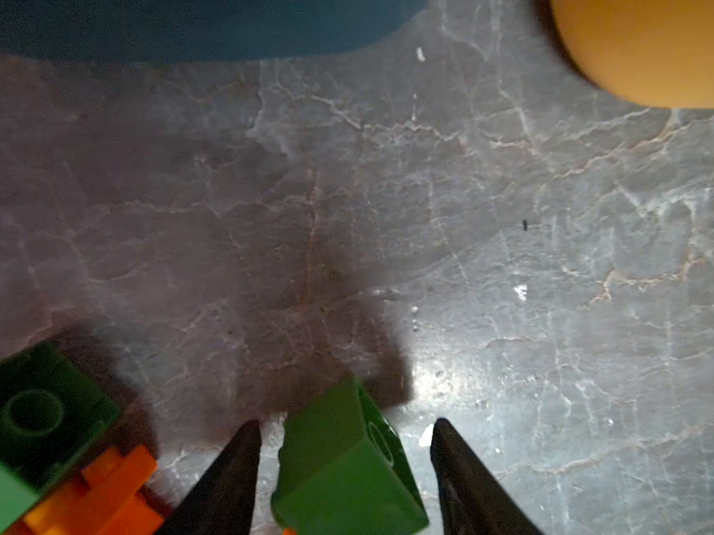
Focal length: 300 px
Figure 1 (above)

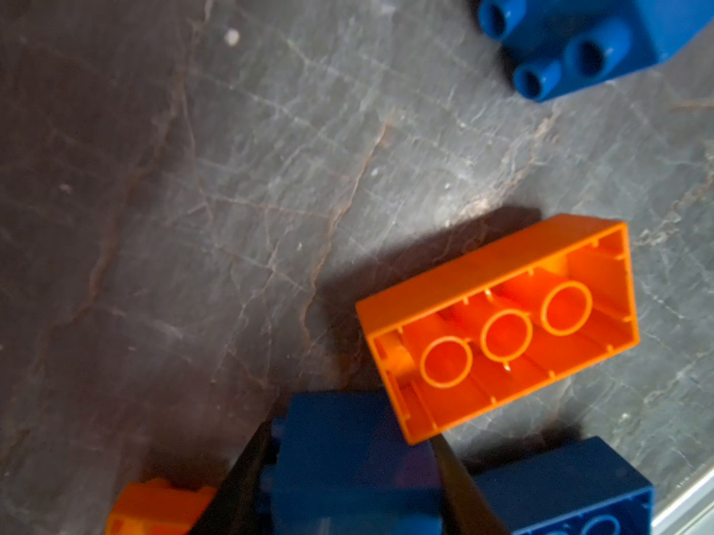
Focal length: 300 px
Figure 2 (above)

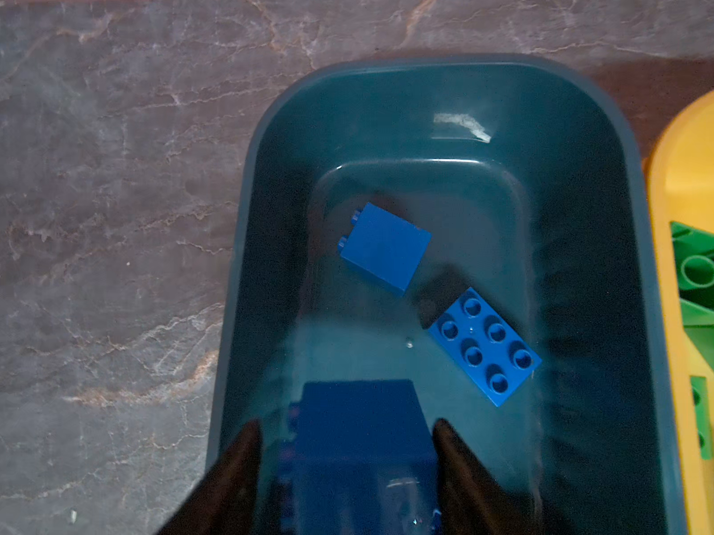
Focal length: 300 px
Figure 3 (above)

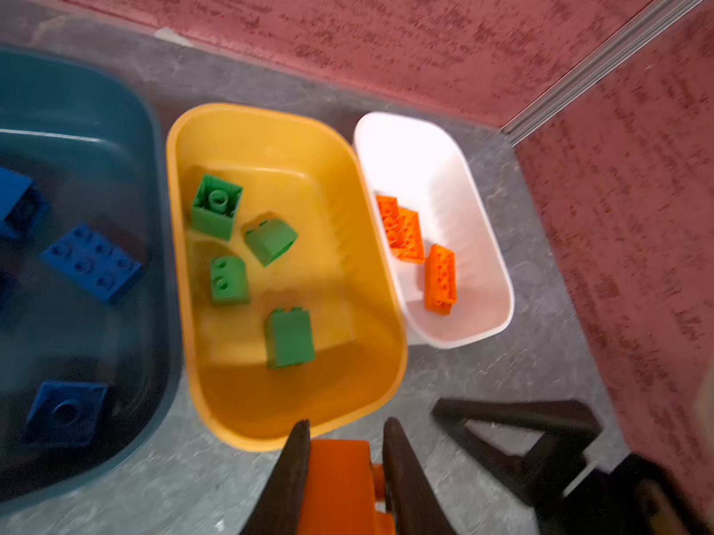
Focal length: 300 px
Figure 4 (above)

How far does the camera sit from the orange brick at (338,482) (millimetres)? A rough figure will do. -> 77 millimeters, roughly.
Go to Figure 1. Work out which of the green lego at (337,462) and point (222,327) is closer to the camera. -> The green lego at (337,462), I think.
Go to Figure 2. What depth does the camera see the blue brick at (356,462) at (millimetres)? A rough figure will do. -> It's 74 millimeters away.
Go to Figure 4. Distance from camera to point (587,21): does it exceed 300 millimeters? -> yes
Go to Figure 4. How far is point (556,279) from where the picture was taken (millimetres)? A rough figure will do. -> It's roughly 528 millimeters from the lens.
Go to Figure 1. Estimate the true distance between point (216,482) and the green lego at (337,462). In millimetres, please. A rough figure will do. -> Just about 28 millimeters.
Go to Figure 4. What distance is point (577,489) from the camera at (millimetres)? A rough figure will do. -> That's 167 millimeters.
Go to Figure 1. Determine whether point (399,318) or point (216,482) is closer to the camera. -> Point (216,482) sits closer.
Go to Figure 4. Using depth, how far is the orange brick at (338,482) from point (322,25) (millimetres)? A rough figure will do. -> roughly 439 millimeters
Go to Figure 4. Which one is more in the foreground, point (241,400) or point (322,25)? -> I'd say point (241,400).
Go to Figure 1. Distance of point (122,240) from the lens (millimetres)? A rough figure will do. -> 89 millimeters or so.
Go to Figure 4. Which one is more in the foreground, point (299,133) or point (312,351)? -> Point (312,351) sits closer.
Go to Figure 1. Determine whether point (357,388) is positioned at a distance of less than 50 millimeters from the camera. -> no
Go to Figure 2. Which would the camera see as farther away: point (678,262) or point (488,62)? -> Point (678,262) is the farther one.
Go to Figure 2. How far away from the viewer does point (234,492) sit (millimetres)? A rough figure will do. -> Estimated at 66 millimeters.
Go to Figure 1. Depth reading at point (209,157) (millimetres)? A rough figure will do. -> Point (209,157) sits about 88 millimeters away.
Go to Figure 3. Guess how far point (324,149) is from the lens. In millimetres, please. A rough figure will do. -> I'd say 181 millimeters.
